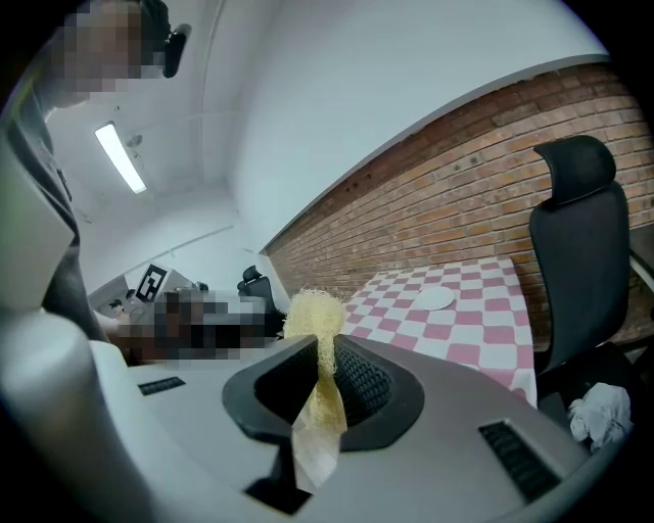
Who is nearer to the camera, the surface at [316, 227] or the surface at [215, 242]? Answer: surface at [316, 227]
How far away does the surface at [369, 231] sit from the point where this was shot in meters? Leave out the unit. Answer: 1.03
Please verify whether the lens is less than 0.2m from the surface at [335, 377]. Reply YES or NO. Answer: YES
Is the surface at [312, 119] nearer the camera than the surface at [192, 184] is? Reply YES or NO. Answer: YES
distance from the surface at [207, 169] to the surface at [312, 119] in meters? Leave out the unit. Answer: 2.48
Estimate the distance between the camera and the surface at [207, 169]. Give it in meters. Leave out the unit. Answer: 2.10
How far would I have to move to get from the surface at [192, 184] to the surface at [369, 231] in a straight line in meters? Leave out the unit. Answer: 3.32
